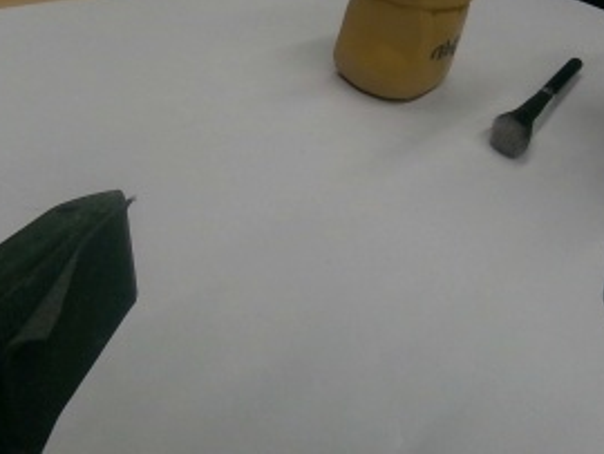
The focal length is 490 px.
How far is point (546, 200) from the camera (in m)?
0.26
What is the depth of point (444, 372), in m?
0.17
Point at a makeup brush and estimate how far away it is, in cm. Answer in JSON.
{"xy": [513, 130], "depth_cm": 27.3}
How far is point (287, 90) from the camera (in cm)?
30.5
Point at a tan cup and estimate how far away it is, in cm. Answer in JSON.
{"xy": [403, 19], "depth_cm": 27.6}
